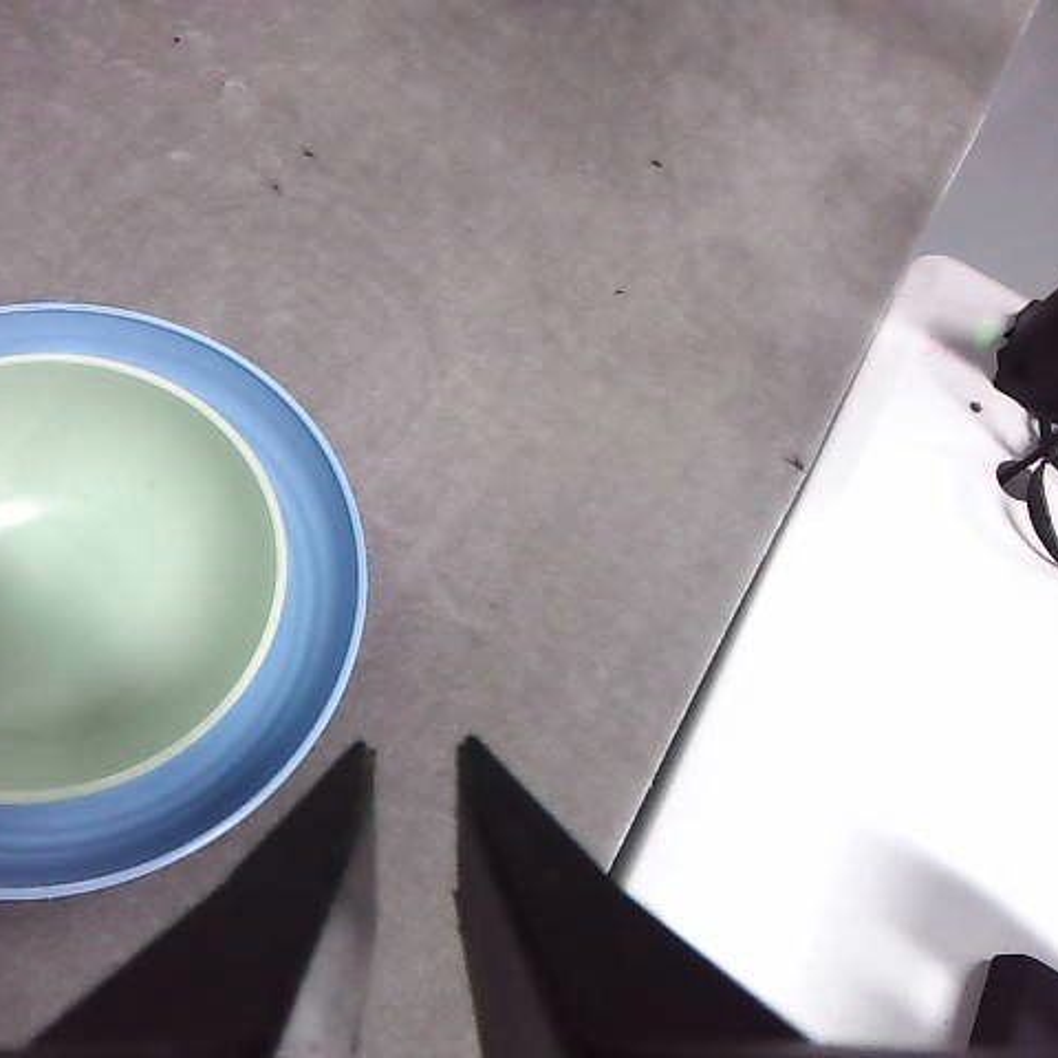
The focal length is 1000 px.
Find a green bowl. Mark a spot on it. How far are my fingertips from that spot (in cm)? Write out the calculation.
Where the fingertips would meet: at (425, 770), depth: about 12.3 cm
Green bowl: at (36, 556), depth: about 34.7 cm
Ahead = object depth - fingertip depth = 34.7 - 12.3 = 22.4 cm
Right of the fingertips: about -13.3 cm
Down from the fingertips: about -2.1 cm
Straight-line distance = sqrt(ahead^2 + right^2 + down^2) = sqrt(22.4^2 + (-13.3)^2 + (-2.1)^2) = 26.1 cm
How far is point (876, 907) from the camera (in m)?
0.353
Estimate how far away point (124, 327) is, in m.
0.377
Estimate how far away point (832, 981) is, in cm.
34.0
